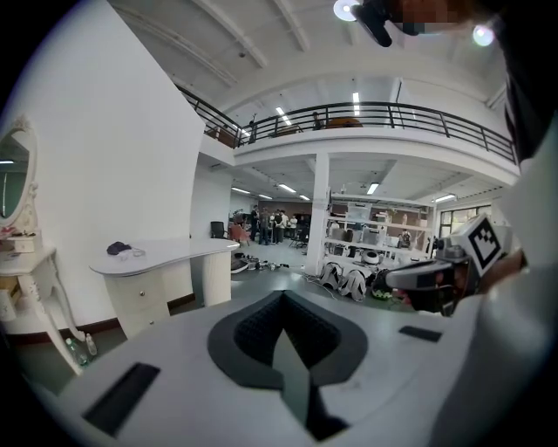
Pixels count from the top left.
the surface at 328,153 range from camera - 264.5 centimeters
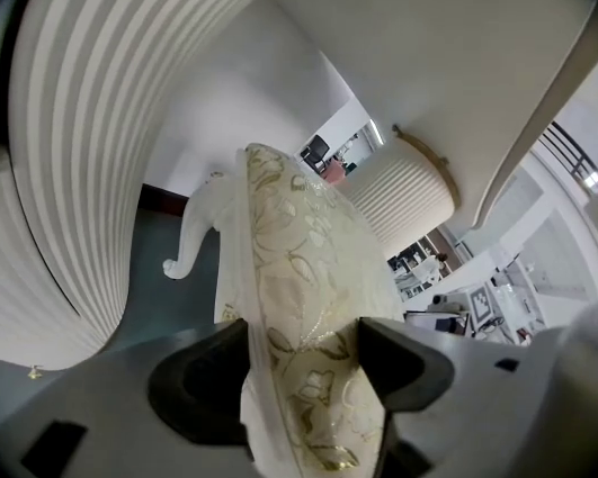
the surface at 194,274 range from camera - 70.6 centimeters
